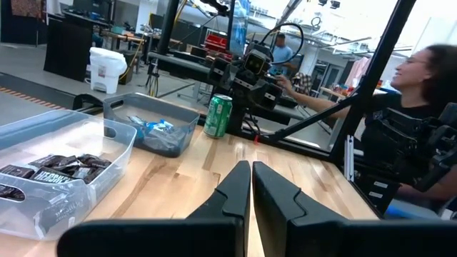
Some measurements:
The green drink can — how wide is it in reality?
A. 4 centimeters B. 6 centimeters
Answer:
B.
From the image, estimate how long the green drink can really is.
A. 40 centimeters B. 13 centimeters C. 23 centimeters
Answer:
B.
